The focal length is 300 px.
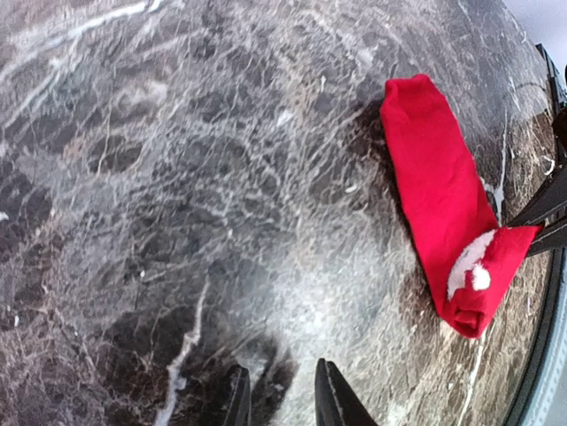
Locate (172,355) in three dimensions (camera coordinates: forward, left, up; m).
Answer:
(0.090, 0.035, -0.047)

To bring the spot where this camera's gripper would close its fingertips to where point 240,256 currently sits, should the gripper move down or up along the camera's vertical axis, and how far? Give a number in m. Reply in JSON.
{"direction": "up", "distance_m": 0.037}

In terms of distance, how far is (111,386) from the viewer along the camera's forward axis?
0.263 feet

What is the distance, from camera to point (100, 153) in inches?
3.60

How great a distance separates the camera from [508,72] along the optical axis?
9.06 inches

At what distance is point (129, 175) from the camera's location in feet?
0.310

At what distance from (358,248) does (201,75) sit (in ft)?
0.310

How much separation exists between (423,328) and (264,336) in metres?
0.081

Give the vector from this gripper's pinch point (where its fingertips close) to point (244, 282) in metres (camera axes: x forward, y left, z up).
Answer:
(0.013, 0.013, 0.028)

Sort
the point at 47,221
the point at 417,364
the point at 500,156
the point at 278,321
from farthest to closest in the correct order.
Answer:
the point at 500,156
the point at 417,364
the point at 278,321
the point at 47,221

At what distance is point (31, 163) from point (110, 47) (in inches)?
2.16

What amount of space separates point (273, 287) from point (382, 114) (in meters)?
0.090

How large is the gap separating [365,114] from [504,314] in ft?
0.539

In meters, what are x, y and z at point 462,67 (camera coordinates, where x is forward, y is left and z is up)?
(0.187, -0.145, 0.113)

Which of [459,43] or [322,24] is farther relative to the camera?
[459,43]

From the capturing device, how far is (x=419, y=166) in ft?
0.437

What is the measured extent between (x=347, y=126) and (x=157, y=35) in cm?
9.2

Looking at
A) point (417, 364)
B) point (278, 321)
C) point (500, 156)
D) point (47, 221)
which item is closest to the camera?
point (47, 221)

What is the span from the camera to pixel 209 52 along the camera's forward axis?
11.2cm

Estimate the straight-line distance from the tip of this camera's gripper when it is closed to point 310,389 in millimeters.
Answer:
24

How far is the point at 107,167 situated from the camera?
9.2cm

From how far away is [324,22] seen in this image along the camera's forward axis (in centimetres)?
13.9

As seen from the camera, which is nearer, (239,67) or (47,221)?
(47,221)

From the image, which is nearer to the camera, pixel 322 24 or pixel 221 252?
pixel 221 252

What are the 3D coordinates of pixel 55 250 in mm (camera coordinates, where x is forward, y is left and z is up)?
(81, 72, -12)

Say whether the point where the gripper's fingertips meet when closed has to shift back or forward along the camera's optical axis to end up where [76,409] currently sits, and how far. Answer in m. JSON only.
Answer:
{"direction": "back", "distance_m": 0.017}

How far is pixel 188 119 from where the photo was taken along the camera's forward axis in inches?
4.13
